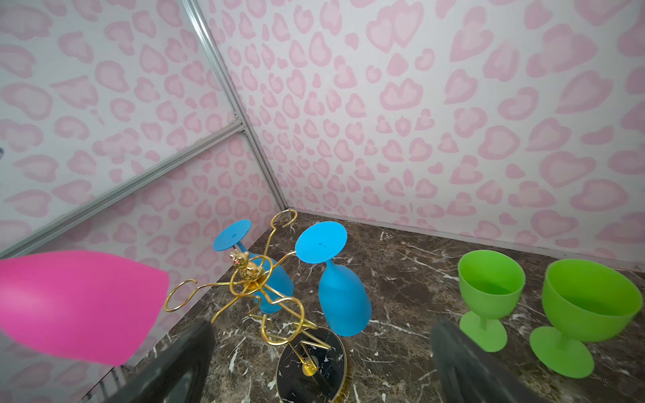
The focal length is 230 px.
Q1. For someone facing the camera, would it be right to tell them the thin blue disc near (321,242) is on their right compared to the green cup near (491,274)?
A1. yes

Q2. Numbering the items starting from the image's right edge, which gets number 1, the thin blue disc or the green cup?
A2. the green cup

